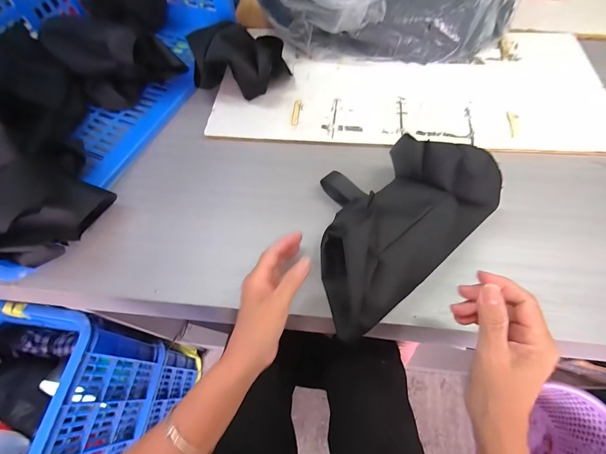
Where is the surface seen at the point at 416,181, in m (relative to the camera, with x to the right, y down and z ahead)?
(0.152, -0.062, 0.415)

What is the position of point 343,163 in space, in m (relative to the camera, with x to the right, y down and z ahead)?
(0.063, -0.098, 0.480)

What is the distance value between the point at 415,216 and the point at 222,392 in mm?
288

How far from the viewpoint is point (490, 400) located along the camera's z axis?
0.264 metres

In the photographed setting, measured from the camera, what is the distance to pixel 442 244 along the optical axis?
14.69 inches

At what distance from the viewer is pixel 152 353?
29.63 inches

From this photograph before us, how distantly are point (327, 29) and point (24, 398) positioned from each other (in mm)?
952

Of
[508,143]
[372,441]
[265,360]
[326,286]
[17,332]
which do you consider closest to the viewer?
[265,360]

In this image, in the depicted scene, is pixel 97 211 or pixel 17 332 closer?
pixel 97 211

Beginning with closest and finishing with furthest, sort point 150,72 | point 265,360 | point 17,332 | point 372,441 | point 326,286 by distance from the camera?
point 265,360 → point 326,286 → point 372,441 → point 150,72 → point 17,332

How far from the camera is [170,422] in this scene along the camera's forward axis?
30.5 centimetres

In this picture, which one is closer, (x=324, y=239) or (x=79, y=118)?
(x=324, y=239)

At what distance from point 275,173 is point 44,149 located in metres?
0.347

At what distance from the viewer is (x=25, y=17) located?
1.839 feet

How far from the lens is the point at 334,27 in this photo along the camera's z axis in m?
0.571

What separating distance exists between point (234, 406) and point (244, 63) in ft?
1.593

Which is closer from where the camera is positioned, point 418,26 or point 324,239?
point 324,239

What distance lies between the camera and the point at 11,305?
53.9cm

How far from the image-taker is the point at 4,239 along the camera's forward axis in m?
0.369

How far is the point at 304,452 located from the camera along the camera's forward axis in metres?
0.911

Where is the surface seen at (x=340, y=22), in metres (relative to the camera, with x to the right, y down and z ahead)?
(0.068, -0.374, 0.565)

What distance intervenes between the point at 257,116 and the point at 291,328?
37.0 cm

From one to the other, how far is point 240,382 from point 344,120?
0.429 meters
